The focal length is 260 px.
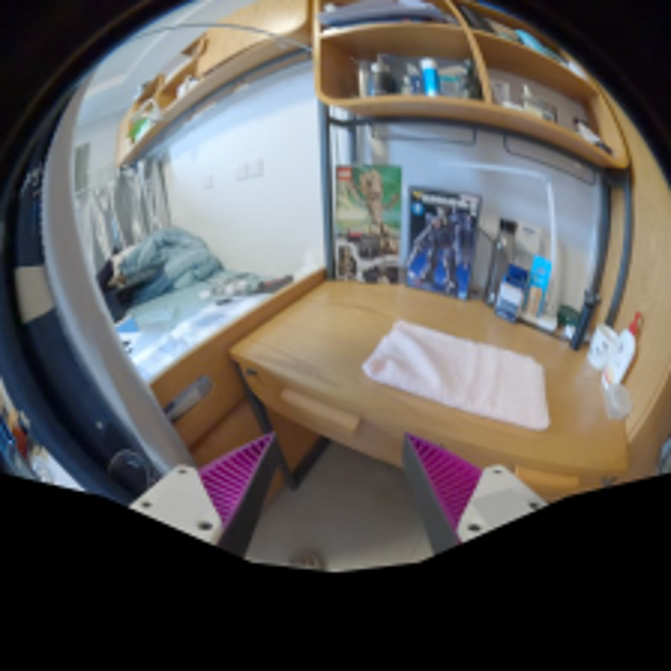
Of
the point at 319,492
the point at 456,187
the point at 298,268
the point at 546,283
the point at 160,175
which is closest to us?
the point at 546,283

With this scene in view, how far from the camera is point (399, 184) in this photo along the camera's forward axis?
2.064 feet

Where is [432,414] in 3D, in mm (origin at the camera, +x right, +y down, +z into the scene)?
(150, 125, 375)

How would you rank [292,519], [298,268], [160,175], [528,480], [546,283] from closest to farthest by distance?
[528,480], [546,283], [292,519], [298,268], [160,175]

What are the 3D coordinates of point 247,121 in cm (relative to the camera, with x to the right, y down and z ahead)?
(-41.7, -100.0, 85.5)

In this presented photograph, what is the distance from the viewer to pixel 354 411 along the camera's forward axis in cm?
41.3

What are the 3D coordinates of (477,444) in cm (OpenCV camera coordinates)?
(20.8, 16.1, 31.8)

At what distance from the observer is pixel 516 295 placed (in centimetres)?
54.1

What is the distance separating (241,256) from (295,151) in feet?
2.145

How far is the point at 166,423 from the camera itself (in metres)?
0.376

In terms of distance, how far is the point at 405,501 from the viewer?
890 millimetres

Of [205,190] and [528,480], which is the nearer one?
[528,480]

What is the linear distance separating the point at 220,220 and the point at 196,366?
1.108 metres

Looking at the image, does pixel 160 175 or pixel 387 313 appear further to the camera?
pixel 160 175

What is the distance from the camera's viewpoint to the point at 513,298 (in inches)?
21.71

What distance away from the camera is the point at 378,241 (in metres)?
0.724

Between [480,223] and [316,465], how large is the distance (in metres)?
1.152

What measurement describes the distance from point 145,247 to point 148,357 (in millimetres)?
1206

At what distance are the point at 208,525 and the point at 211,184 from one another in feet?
5.131

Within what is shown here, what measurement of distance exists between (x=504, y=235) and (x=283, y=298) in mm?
620

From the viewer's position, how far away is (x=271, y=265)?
4.046 ft

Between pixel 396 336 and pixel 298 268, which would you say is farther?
pixel 298 268

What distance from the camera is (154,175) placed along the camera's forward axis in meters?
1.244
